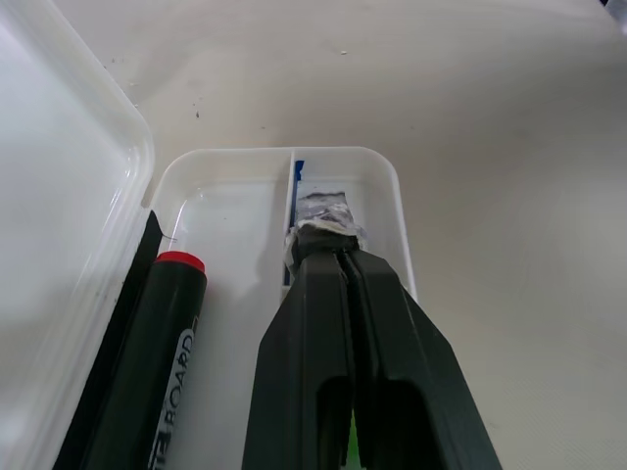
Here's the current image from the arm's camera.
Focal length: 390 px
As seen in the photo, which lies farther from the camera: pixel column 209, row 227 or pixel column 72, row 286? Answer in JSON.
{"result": "pixel column 209, row 227"}
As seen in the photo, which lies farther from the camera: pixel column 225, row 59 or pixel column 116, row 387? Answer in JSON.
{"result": "pixel column 225, row 59"}
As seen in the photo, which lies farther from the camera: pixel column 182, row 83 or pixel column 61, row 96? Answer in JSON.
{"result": "pixel column 182, row 83"}
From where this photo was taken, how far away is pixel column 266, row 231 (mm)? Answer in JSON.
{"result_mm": 146}
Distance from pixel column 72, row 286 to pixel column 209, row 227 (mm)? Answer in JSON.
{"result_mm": 55}
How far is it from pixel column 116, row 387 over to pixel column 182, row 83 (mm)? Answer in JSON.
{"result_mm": 180}
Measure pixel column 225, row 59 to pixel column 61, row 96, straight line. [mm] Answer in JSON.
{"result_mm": 145}
